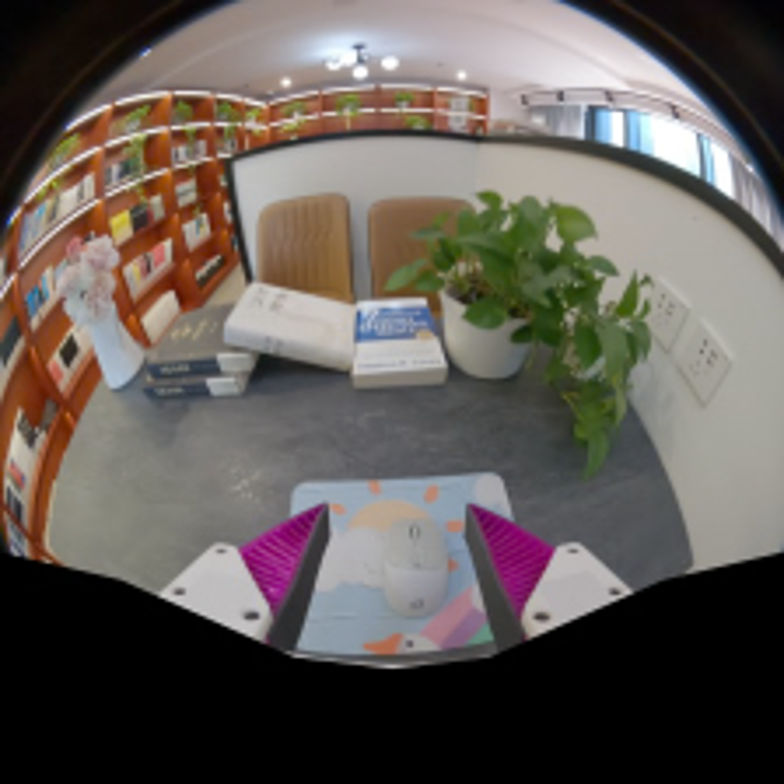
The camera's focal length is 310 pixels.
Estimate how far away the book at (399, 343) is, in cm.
49.8
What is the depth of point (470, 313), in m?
0.313
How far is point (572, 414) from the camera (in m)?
0.416
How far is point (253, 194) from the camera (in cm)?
107.5
